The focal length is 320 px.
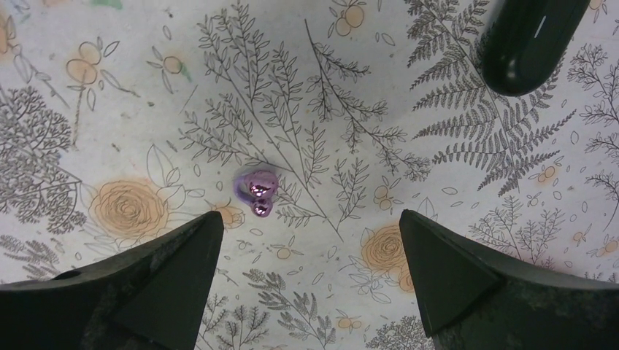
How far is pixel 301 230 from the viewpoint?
20.9cm

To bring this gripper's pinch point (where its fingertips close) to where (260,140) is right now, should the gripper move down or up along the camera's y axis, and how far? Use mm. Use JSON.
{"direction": "up", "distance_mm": 40}

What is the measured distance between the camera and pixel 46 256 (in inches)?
7.36

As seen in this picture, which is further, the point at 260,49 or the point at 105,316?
the point at 260,49

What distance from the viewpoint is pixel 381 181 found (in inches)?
7.98

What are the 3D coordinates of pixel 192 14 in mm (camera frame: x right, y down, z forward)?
(-56, -77, 147)

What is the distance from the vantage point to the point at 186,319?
10.8 cm

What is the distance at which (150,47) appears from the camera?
15.0cm

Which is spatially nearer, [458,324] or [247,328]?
[458,324]

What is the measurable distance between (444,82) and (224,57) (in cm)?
12.3

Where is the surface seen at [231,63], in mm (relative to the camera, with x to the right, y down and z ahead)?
(-41, -58, 159)

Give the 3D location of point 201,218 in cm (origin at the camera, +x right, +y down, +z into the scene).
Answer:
(-4.6, 1.6, 13.0)

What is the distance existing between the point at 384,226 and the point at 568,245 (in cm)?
16.9

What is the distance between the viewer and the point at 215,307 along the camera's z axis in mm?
225

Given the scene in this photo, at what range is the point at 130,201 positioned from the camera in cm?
18.1

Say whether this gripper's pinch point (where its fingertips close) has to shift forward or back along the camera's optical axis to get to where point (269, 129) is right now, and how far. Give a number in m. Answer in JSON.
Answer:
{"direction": "forward", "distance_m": 0.027}

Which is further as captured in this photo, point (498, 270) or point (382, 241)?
point (382, 241)

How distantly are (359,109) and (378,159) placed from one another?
34mm

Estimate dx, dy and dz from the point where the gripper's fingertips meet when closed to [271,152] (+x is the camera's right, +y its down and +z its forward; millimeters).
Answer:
(-23, -33, 33)

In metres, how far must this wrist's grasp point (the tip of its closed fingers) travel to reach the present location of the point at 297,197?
0.050

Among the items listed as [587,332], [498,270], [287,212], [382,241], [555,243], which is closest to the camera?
[587,332]

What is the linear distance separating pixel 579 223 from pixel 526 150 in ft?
0.318

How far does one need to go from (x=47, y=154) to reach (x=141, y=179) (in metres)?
0.046

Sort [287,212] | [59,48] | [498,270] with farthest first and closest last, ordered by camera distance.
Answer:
[287,212], [59,48], [498,270]

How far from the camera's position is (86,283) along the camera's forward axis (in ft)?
0.212

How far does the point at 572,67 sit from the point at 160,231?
0.888ft

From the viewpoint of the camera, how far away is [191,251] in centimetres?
11.2
